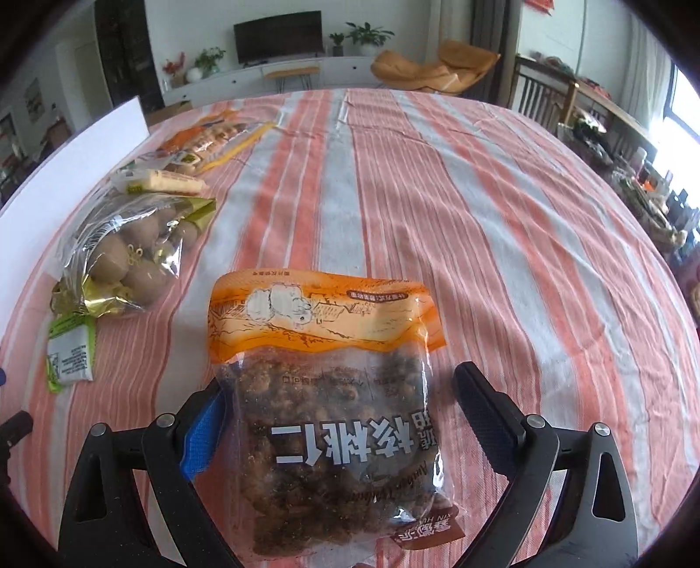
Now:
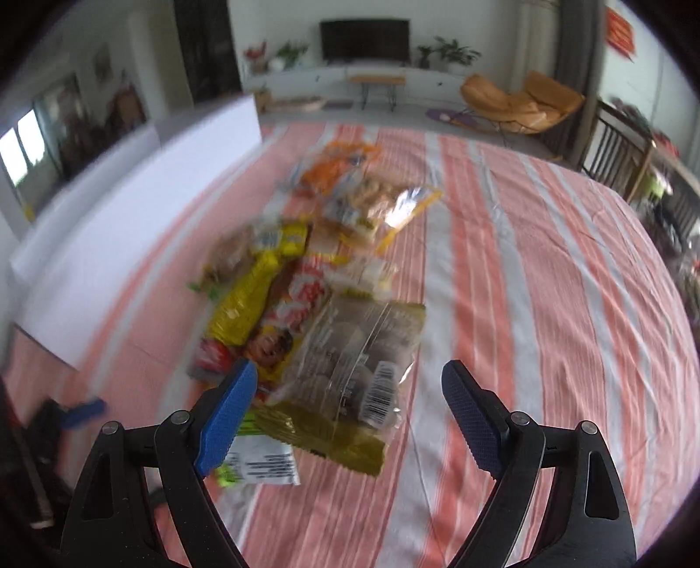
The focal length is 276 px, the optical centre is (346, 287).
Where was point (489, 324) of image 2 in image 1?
[291, 204]
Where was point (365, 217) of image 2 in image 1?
[191, 154]
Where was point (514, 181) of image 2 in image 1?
[373, 106]
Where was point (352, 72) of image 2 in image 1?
[267, 70]
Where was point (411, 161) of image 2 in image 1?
[266, 112]
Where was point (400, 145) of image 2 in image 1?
[262, 105]
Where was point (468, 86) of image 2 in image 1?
[379, 62]
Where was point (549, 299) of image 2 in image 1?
[385, 176]
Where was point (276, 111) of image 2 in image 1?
hidden
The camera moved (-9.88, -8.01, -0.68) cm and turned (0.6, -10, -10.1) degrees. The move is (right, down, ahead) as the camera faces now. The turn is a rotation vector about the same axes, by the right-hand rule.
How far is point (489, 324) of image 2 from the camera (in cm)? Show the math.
In image 1: (291, 204)
Lens distortion: too large to triangulate
Estimated depth ≈ 17.7 cm
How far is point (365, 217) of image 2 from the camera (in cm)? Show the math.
In image 1: (191, 154)
Lens distortion: too large to triangulate
Estimated depth ≈ 22.4 cm
